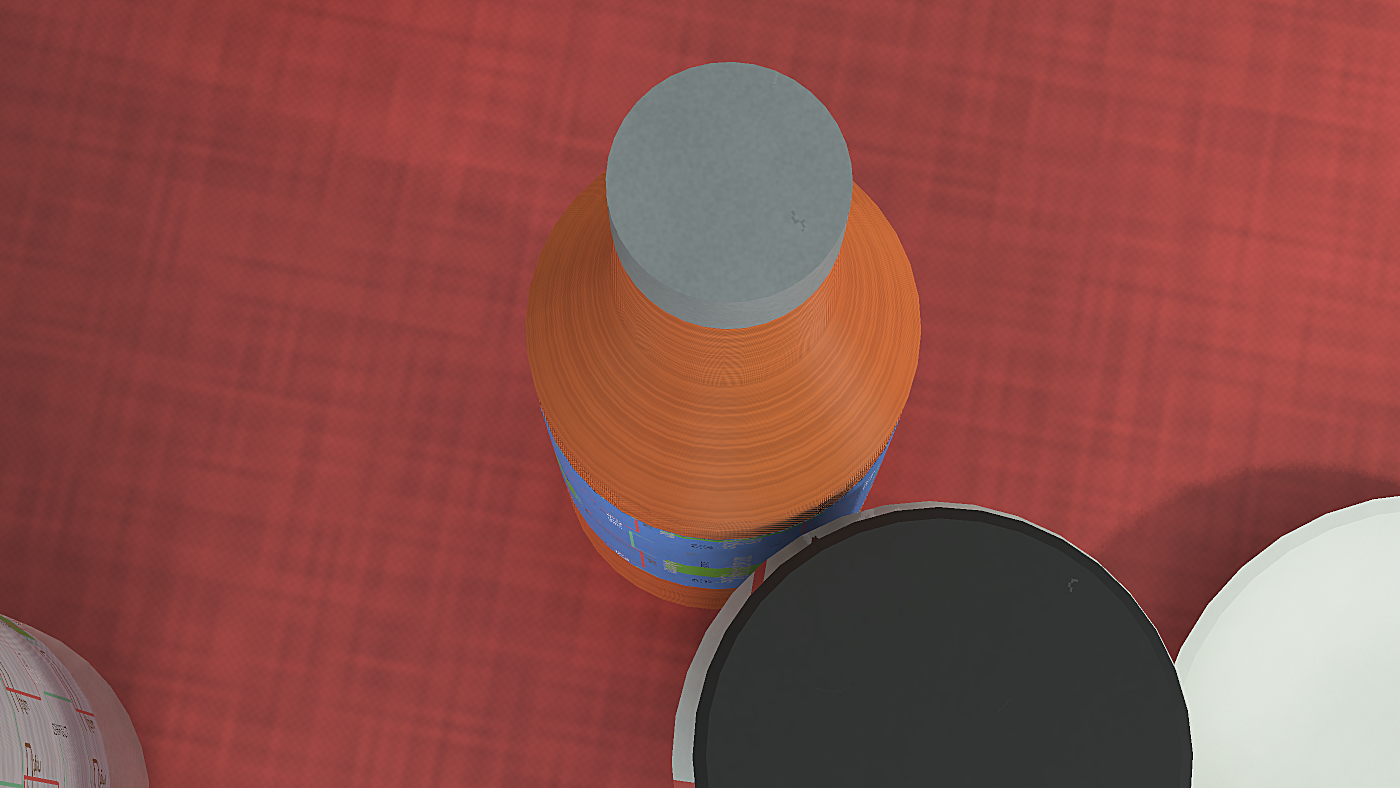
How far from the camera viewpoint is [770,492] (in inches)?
17.65

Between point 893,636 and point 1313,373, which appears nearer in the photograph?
point 893,636

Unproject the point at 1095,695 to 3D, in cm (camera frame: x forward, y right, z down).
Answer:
(45.4, 5.9, 4.5)

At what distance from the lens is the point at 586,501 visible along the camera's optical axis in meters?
0.51

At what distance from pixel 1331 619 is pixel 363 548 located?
188 mm

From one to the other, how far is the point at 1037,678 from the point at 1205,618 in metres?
0.12

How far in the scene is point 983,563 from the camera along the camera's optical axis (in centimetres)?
45.7

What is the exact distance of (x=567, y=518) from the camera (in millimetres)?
594

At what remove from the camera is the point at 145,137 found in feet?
1.99

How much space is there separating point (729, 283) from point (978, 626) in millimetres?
109

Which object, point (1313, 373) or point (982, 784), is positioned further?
point (1313, 373)

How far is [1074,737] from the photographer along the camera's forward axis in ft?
1.49

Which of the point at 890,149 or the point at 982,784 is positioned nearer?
the point at 982,784

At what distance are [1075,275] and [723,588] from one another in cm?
10.5

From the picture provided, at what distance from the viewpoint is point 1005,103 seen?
608 mm

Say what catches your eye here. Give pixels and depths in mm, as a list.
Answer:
- bottle (720, 333): 388 mm

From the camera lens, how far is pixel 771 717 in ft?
1.49

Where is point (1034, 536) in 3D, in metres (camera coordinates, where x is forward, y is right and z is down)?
(0.458, 0.051, 0.022)
